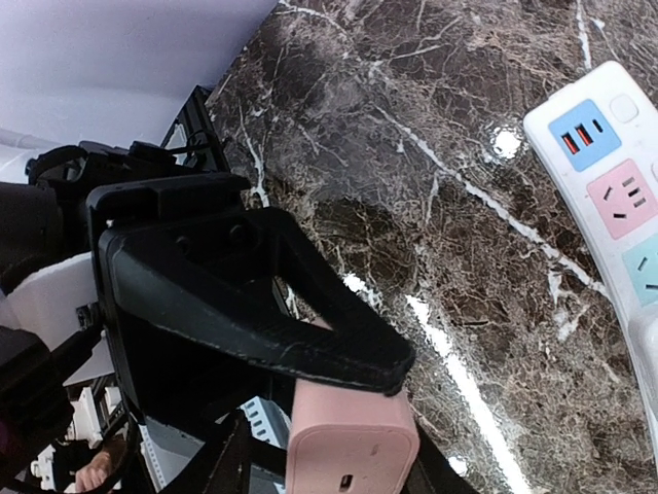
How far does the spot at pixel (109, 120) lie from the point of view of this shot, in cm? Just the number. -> 49.6
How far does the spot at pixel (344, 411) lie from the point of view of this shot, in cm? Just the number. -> 6.4
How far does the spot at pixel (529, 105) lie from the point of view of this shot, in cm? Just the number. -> 19.8
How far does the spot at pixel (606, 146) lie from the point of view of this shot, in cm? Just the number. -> 14.3
